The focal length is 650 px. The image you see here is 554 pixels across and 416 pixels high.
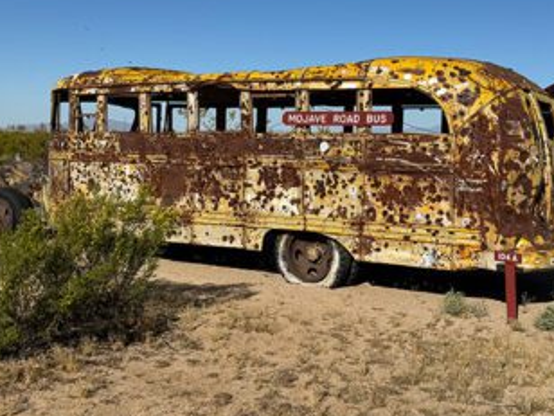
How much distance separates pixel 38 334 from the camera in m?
5.73

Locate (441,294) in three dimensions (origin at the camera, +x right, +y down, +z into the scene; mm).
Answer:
(2119, 1097, 8350)

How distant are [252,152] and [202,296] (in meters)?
2.02

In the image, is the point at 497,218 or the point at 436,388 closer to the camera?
the point at 436,388

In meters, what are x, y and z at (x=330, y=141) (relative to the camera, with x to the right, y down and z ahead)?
(0.68, -0.85, 8.12)

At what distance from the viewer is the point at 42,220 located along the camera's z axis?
5811mm

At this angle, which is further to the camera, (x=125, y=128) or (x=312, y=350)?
(x=125, y=128)

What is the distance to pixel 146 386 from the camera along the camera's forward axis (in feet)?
16.9

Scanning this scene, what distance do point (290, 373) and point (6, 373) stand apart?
87.0 inches

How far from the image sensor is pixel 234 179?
8.85 m

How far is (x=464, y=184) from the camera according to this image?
7.30 m

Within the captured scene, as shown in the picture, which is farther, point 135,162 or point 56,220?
point 135,162

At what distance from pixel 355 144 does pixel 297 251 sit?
173 centimetres

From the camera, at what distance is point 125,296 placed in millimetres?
6489

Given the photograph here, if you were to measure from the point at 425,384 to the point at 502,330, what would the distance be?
1.96m

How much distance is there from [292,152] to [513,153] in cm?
278

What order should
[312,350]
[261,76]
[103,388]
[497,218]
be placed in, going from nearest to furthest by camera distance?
[103,388]
[312,350]
[497,218]
[261,76]

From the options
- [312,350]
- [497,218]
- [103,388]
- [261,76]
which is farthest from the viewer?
[261,76]

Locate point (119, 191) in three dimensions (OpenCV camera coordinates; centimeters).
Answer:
(-233, -26, 971)

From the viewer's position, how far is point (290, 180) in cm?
843

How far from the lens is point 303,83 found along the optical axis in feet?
27.1

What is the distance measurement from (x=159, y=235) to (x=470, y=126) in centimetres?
363

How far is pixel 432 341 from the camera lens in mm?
6346
